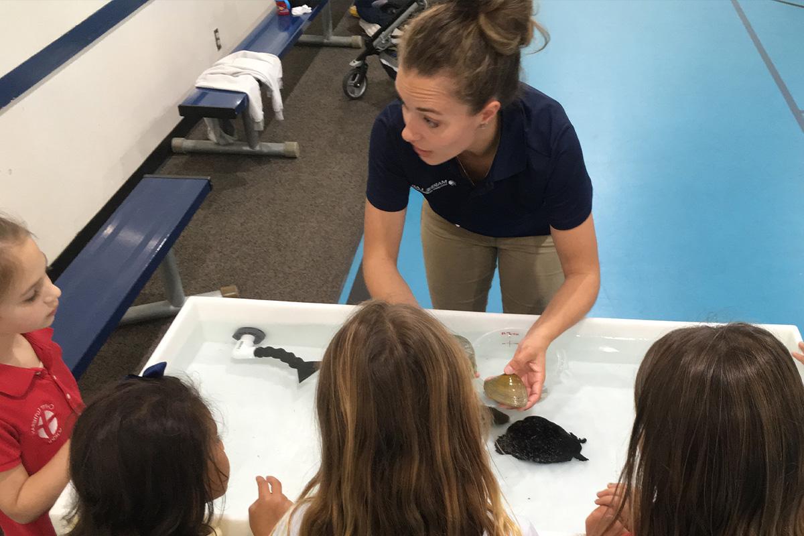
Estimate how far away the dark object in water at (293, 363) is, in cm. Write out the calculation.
Endpoints: (253, 350), (316, 372)
Real span ≈ 15.0 cm
Span in the image = √((316 - 253)² + (372 - 350)²) = 67 px
Focal length ≈ 660 px
Depth = focal length · real span / span in the image = 660 · 15.0 / 67 = 147.8 cm
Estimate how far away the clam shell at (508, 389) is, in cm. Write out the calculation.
Endpoints: (483, 391), (527, 391)
Real span ≈ 9.0 cm
Span in the image = 527 - 483 = 44 px
Depth = focal length · real span / span in the image = 660 · 9.0 / 44 = 135.0 cm
